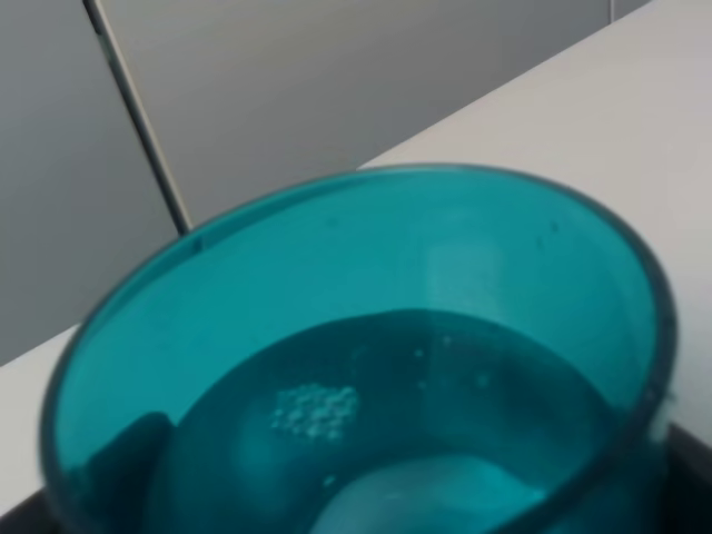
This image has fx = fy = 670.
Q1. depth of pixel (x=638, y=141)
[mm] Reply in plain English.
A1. The distance between the lens and pixel (x=638, y=141) is 298 millimetres.

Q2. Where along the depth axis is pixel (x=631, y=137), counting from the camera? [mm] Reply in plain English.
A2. The depth at pixel (x=631, y=137) is 302 millimetres.

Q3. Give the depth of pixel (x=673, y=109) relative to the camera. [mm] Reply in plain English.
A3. From where the picture was taken, pixel (x=673, y=109) is about 318 millimetres away.

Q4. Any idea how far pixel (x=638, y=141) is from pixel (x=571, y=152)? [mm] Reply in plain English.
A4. The distance separating pixel (x=638, y=141) and pixel (x=571, y=152) is roughly 29 millimetres.

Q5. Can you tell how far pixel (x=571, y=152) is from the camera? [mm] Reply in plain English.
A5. In this image, the depth of pixel (x=571, y=152) is roughly 300 millimetres.

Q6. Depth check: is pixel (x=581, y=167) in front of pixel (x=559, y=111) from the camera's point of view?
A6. Yes

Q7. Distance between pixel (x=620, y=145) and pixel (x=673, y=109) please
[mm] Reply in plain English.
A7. The distance from pixel (x=620, y=145) to pixel (x=673, y=109) is 43 millimetres.

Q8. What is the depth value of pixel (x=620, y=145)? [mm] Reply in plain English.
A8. The range from the camera to pixel (x=620, y=145) is 298 millimetres.

